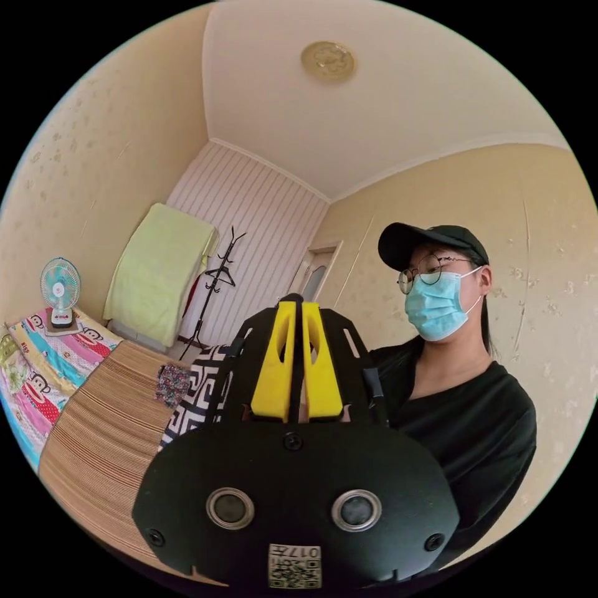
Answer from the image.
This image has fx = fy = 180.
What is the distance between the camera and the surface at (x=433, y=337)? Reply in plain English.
The camera is separated from the surface at (x=433, y=337) by 335 millimetres.

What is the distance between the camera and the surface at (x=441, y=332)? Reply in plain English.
From the lens, the surface at (x=441, y=332) is about 318 millimetres away.

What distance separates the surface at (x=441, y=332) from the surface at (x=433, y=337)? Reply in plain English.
The actual distance between the surface at (x=441, y=332) and the surface at (x=433, y=337) is close to 24 millimetres.

